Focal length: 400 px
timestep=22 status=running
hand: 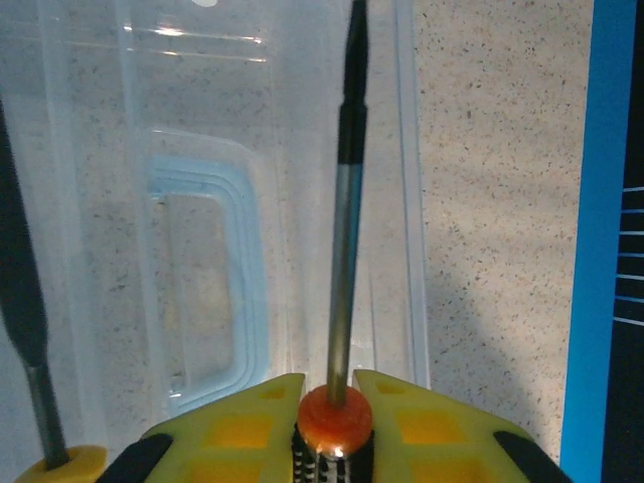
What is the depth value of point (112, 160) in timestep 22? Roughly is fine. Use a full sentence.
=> Measured from the camera, point (112, 160) in timestep 22 is 7 inches away.
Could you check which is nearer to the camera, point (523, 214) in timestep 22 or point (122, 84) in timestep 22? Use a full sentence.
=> Comparing how far point (523, 214) in timestep 22 and point (122, 84) in timestep 22 are from the camera, the nearer is point (122, 84) in timestep 22.
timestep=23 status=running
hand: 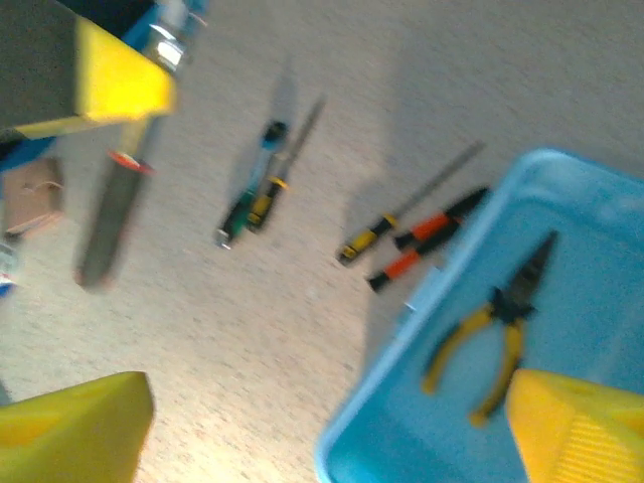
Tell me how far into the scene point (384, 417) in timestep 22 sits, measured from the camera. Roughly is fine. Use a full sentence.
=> From the lens, point (384, 417) in timestep 22 is about 3 inches away.
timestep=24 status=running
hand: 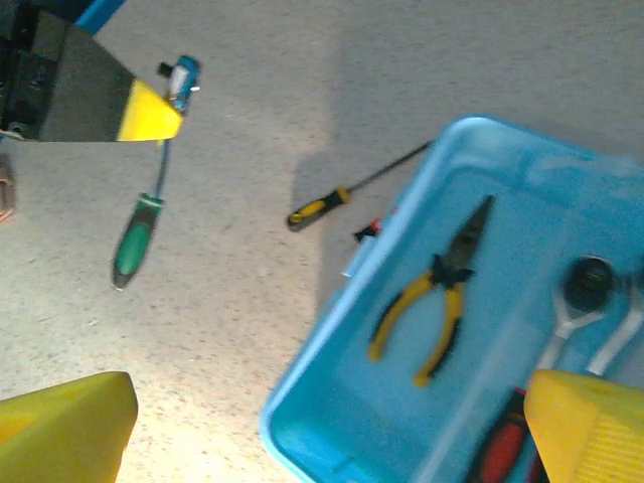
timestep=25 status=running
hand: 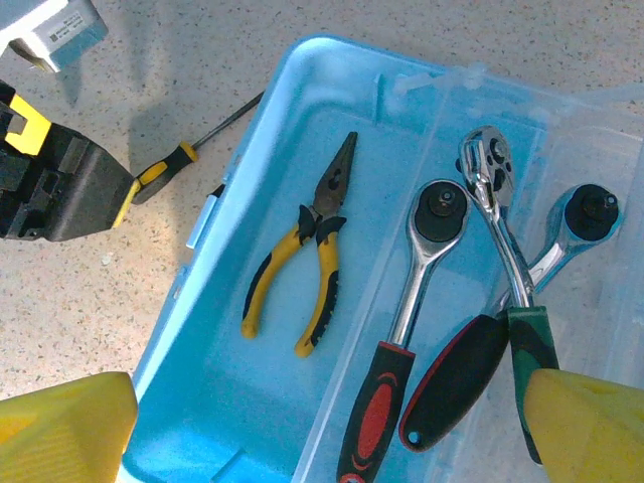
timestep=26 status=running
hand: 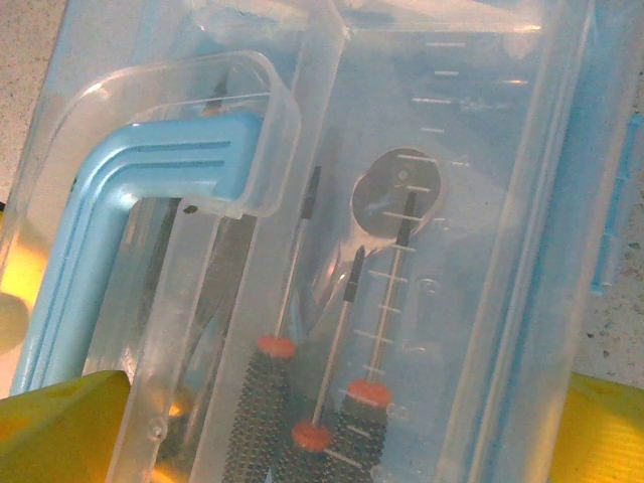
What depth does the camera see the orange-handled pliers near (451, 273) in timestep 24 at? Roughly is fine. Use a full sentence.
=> Seen from the camera, the orange-handled pliers near (451, 273) in timestep 24 lies at a depth of 12 inches.
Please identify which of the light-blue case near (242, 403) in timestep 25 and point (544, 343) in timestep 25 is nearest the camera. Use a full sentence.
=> Between the light-blue case near (242, 403) in timestep 25 and point (544, 343) in timestep 25, the one closer to the camera is point (544, 343) in timestep 25.
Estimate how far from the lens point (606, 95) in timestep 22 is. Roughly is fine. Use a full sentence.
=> Seen from the camera, point (606, 95) in timestep 22 lies at a depth of 13 inches.
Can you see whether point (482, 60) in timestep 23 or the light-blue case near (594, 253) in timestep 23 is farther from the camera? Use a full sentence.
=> Between the light-blue case near (594, 253) in timestep 23 and point (482, 60) in timestep 23, the one that lies farther from the camera is point (482, 60) in timestep 23.
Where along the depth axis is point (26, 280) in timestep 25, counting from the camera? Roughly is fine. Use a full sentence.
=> Point (26, 280) in timestep 25 appears at a camera distance of 12 inches.
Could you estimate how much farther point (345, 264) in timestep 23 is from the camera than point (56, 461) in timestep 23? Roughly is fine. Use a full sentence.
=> The depth of point (345, 264) in timestep 23 exceeds that of point (56, 461) in timestep 23 by 11 inches.
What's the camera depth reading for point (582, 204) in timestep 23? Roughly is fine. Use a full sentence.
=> The distance from the camera to point (582, 204) in timestep 23 is 11 inches.
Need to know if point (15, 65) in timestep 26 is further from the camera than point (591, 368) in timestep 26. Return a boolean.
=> True
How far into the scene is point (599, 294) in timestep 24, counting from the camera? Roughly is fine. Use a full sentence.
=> Measured from the camera, point (599, 294) in timestep 24 is 8 inches away.
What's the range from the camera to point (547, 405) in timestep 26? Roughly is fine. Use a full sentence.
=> In camera coordinates, point (547, 405) in timestep 26 has a depth of 3 inches.
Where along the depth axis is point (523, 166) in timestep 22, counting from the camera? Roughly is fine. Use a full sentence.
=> Looking through the camera, point (523, 166) in timestep 22 is about 11 inches away.
